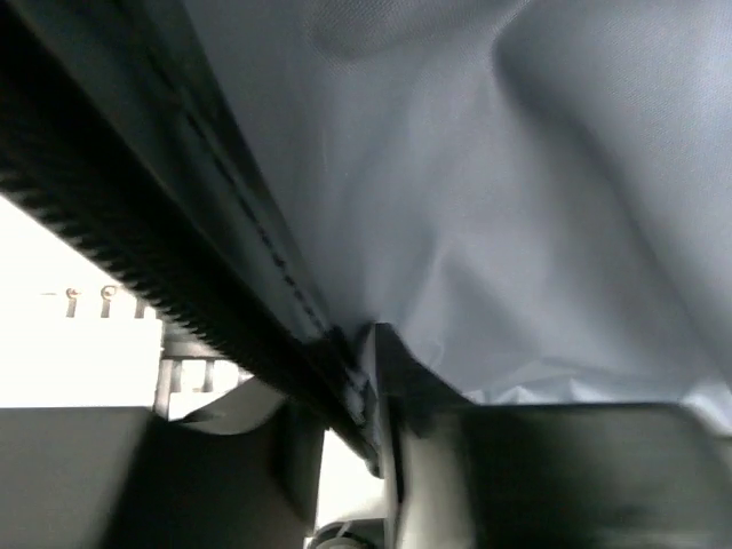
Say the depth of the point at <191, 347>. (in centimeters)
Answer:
The camera is 40.7 cm from the point at <191, 347>.
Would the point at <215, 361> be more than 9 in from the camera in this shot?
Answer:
yes
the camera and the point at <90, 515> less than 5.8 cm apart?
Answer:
yes
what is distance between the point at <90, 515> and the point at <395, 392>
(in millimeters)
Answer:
Roughly 62 mm.
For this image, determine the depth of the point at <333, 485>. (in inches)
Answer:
It's roughly 14.7 in from the lens.
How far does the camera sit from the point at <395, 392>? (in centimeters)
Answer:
That's 8.6 cm.
